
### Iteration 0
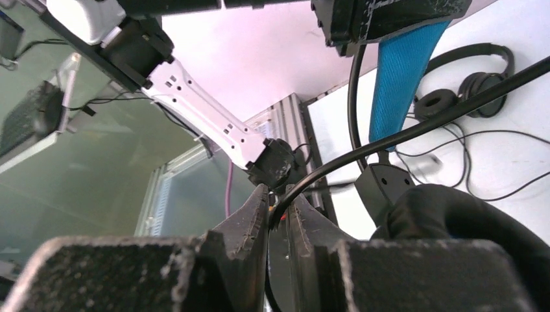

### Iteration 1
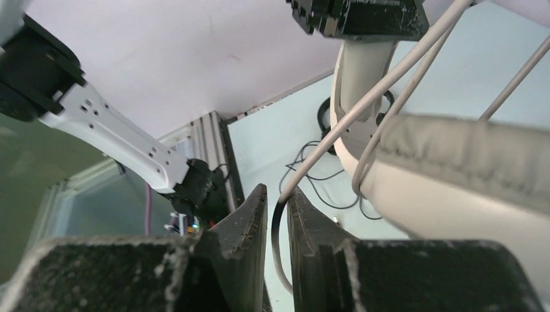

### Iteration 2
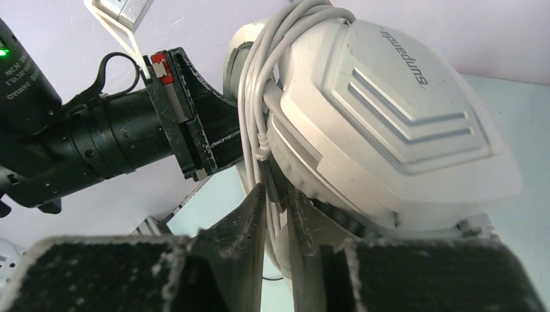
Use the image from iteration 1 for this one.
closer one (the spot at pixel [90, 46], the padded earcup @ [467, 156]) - The padded earcup @ [467, 156]
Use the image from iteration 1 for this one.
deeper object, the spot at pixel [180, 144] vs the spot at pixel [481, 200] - The spot at pixel [180, 144]
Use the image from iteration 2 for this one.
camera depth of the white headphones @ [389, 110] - 9.8 cm
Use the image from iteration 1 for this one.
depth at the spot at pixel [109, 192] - 75.5 cm
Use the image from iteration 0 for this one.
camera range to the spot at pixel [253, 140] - 45.1 cm
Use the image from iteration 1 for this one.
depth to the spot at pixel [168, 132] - 80.2 cm
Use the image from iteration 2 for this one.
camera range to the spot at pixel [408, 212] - 9.2 cm
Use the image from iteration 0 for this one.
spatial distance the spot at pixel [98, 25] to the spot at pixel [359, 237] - 45.0 cm
